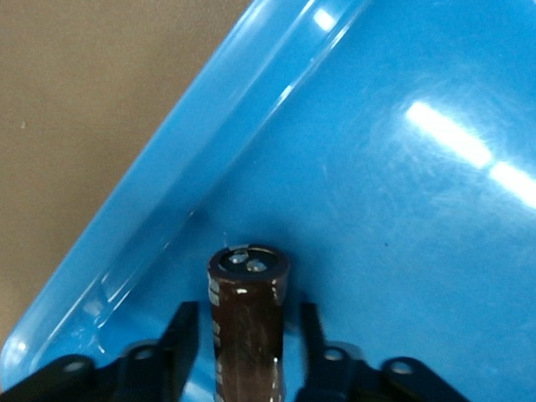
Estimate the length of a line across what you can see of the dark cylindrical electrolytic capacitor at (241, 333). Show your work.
Physical size ≈ 2.4 cm
Endpoints: (214, 333), (282, 333)
Size in the image = 282 − 214 = 68 px
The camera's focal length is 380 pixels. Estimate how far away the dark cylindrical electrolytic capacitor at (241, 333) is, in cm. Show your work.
Distance from the camera = focal length × physical size ÷ size in the image = 380 × 2.4 ÷ 68 = 13.4 cm
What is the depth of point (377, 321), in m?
0.156
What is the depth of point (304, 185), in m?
0.140
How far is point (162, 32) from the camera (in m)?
0.130
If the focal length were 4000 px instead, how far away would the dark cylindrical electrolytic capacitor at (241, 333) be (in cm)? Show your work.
Distance from the camera = focal length × physical size ÷ size in the image = 4000 × 2.4 ÷ 68 = 141.2 cm
